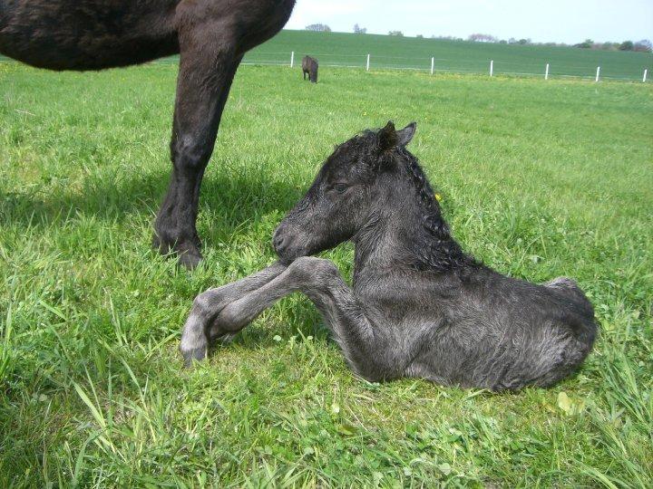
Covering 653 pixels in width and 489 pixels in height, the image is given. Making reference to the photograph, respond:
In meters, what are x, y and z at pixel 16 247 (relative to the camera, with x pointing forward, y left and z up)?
(3.45, 1.97, -0.02)

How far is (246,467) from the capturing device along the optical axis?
2.05 meters

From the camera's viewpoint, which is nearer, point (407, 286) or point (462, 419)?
point (462, 419)

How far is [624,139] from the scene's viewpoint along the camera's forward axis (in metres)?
16.1

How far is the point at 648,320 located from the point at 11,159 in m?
5.72

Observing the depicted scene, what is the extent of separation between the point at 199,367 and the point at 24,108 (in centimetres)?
779

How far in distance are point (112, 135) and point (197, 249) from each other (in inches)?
147

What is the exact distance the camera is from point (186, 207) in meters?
3.74

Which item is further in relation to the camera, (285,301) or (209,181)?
(209,181)

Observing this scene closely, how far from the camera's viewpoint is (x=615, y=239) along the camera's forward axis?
4.76m

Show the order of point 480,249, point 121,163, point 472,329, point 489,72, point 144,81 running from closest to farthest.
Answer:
point 472,329 → point 480,249 → point 121,163 → point 144,81 → point 489,72

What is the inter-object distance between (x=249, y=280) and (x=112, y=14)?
1.90 meters

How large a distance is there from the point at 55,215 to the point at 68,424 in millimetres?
2318

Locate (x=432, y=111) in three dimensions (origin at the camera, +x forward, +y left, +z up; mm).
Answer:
(15453, -3009, 3783)

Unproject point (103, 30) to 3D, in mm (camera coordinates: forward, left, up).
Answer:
(3422, 1404, 1352)

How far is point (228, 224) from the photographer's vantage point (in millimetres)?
4355

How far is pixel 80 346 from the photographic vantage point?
2.51m

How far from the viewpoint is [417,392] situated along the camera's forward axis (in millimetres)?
2758

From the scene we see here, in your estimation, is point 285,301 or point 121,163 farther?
point 121,163

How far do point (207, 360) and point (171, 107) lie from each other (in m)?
8.24

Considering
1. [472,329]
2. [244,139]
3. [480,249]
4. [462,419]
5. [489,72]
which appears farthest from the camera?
[489,72]

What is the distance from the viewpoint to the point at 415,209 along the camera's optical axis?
310cm

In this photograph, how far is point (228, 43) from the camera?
3479mm
